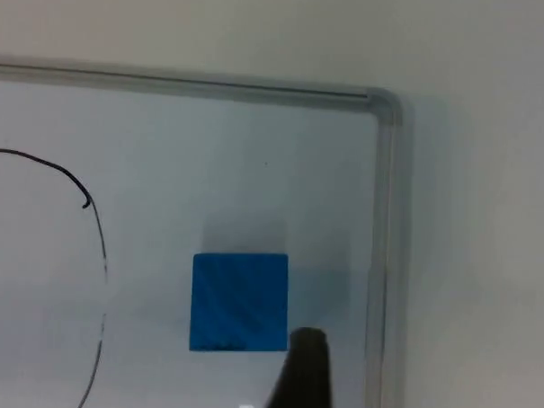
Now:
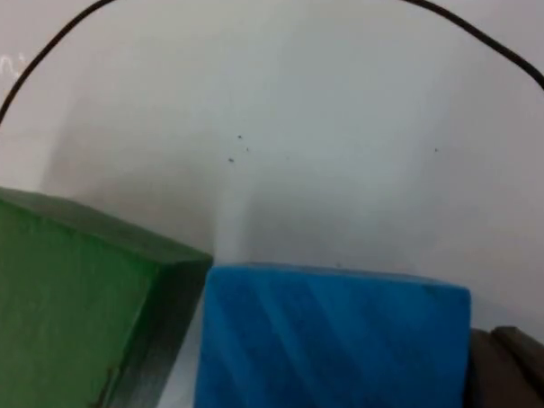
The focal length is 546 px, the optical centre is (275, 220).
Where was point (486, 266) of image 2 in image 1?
[63, 255]
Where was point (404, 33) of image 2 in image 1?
[7, 162]
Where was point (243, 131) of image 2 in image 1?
out of view
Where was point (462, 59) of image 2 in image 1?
[36, 168]
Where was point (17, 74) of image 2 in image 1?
out of view
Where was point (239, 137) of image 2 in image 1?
out of view
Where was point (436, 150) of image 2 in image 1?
[32, 210]
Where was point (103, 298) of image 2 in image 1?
out of view
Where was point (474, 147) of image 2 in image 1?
[48, 204]
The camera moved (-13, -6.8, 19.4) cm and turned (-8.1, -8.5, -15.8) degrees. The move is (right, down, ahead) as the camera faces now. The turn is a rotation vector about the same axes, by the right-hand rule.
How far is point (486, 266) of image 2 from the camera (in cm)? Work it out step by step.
In image 1: (63, 255)
Lens distortion: small
Corrected for the turn = (63, 255) rotated by (8.1, 8.5, 15.8) degrees = (159, 133)
Shift in x = 159 − 486 = -327 px
Pixels from centre = 159 − 275 = -116 px
Depth = (focal length × move right − pixels from centre × move ahead) / shift = (546 × (-13) − (-116) × 19.4) / (-327) = (-7098 − (-2250.4)) / (-327) = -4847.6 / (-327) = 14.8 cm
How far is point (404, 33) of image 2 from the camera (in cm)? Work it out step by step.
In image 1: (7, 162)
Lens distortion: small
Corrected for the turn = (7, 162) rotated by (8.1, 8.5, 15.8) degrees = (129, 30)
Shift in x = 129 − 404 = -275 px
Pixels from centre = 129 − 275 = -146 px
Depth = (focal length × move right − pixels from centre × move ahead) / shift = (546 × (-13) − (-146) × 19.4) / (-275) = (-7098 − (-2832.4)) / (-275) = -4265.6 / (-275) = 15.5 cm
